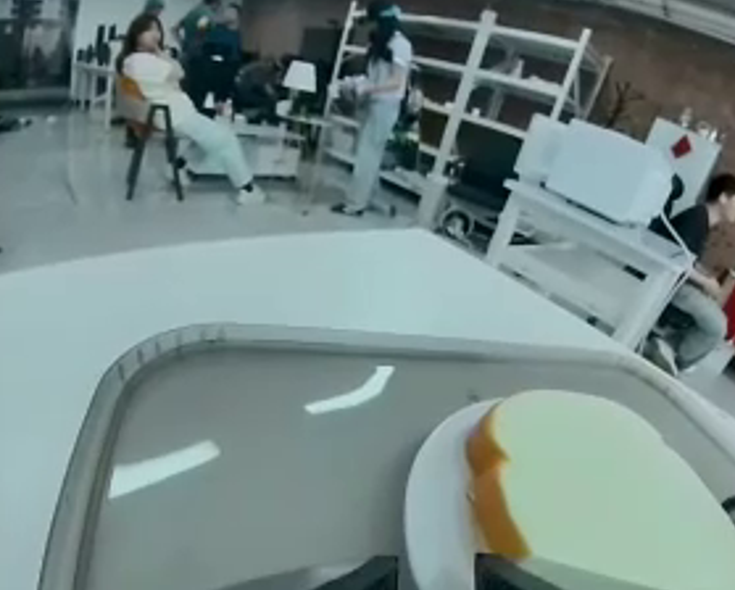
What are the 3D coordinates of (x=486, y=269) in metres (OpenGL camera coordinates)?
(0.124, 0.028, -0.408)

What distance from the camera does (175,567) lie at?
99 mm

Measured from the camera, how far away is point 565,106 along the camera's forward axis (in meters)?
3.229

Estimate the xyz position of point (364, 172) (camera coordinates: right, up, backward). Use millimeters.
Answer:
(-34, 941, -3070)

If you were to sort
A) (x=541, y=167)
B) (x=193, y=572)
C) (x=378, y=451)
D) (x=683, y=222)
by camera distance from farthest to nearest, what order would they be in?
1. (x=683, y=222)
2. (x=541, y=167)
3. (x=378, y=451)
4. (x=193, y=572)

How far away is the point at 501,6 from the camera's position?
3.675m

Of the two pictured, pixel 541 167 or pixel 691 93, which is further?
pixel 691 93

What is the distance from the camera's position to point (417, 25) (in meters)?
3.952

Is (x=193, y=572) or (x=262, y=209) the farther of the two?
(x=262, y=209)

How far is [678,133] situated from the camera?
234.7 cm

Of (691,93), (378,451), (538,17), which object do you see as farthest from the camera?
(538,17)

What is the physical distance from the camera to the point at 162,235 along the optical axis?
2210 millimetres

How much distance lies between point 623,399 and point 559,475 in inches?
6.77

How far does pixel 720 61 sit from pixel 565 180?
3004 millimetres

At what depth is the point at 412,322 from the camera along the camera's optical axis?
0.268 m

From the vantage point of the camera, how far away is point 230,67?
13.253 ft

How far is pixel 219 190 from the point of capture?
3.074 metres

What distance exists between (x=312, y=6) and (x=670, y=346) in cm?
633.4

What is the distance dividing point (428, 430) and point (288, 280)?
0.516 ft

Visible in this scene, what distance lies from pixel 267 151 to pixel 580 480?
375.9cm

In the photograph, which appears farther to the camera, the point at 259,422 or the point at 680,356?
the point at 680,356

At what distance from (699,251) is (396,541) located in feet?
8.668

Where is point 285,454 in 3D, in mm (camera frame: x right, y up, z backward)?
(-33, -61, -148)
